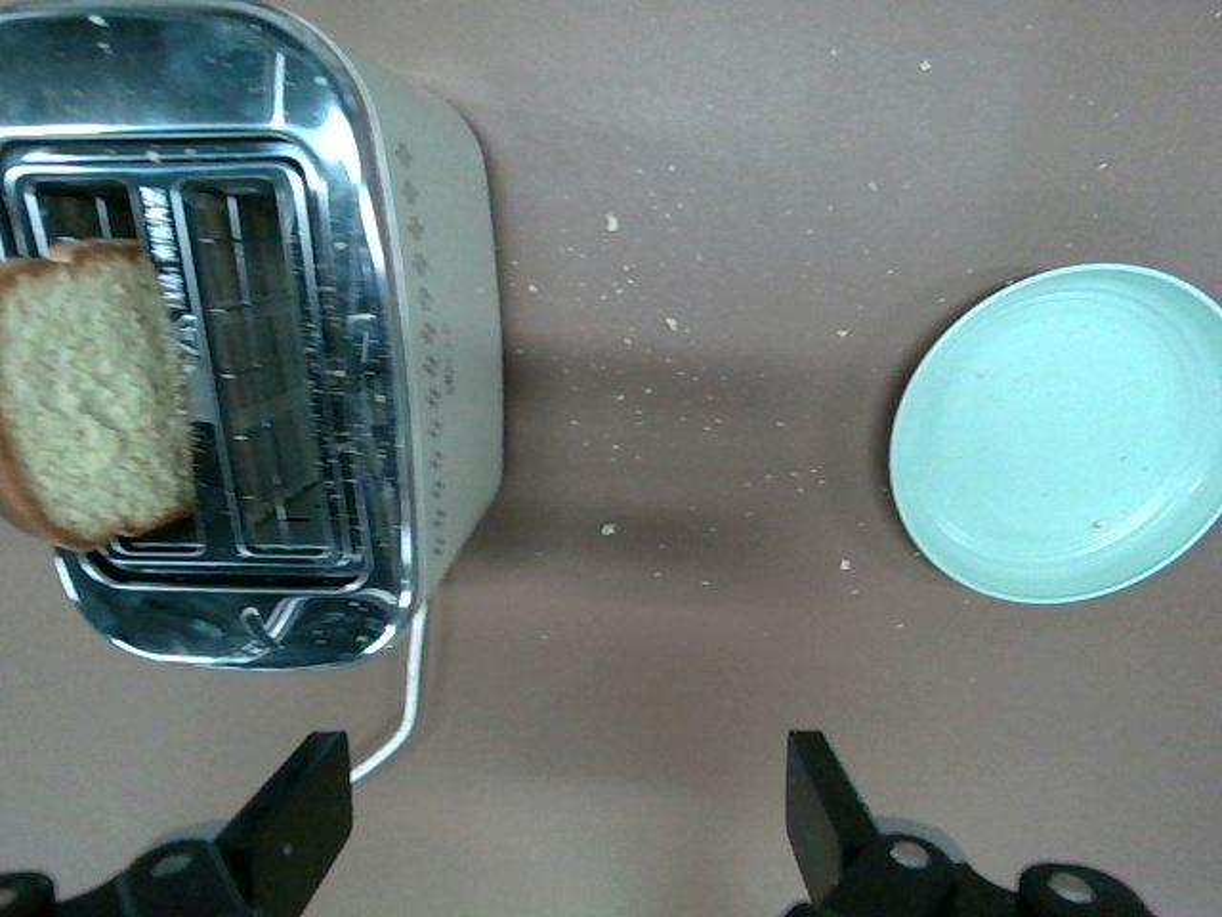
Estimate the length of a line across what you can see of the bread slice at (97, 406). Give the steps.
Actual size ~ 10.8 cm
Opposite edges: (97, 241), (97, 547)
Size in the image = 547 - 241 = 306 px
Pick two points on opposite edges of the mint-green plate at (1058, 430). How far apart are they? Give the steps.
Actual size ~ 19.7 cm
Opposite edges: (1055, 272), (1055, 600)
Size in the image = 600 - 272 = 328 px
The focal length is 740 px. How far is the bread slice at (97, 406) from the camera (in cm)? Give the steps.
Depth = focal length * actual size / size in the image = 740 * 10.8 / 306 = 26.1 cm
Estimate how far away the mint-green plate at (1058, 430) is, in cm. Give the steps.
Depth = focal length * actual size / size in the image = 740 * 19.7 / 328 = 44.4 cm
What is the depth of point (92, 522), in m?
0.260
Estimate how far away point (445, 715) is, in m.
0.525
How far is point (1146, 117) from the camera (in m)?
0.382
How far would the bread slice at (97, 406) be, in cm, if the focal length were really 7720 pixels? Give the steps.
Depth = focal length * actual size / size in the image = 7720 * 10.8 / 306 = 272.5 cm
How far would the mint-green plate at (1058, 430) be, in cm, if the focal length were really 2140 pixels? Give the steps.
Depth = focal length * actual size / size in the image = 2140 * 19.7 / 328 = 128.5 cm
